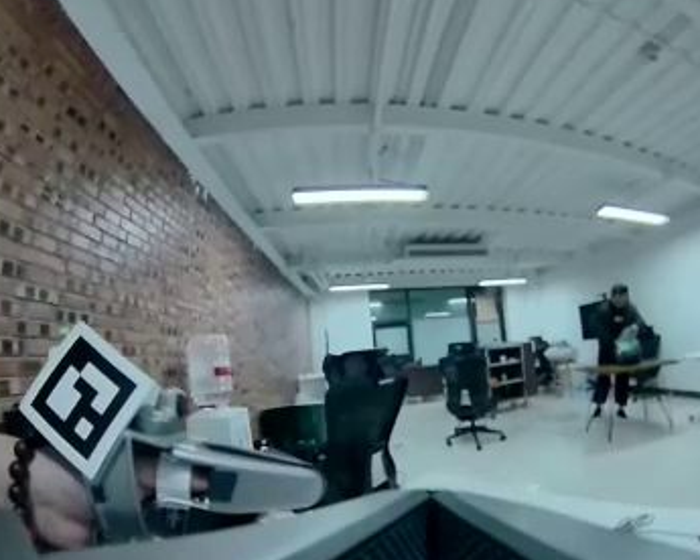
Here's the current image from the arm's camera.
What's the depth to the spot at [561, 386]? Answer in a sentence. The range from the camera to the spot at [561, 386] is 4.37 m.
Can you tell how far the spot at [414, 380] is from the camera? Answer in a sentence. Measured from the camera, the spot at [414, 380] is 4.66 m away.
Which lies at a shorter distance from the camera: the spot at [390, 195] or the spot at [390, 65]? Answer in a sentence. Between the spot at [390, 195] and the spot at [390, 65], the one that comes first in depth is the spot at [390, 65].
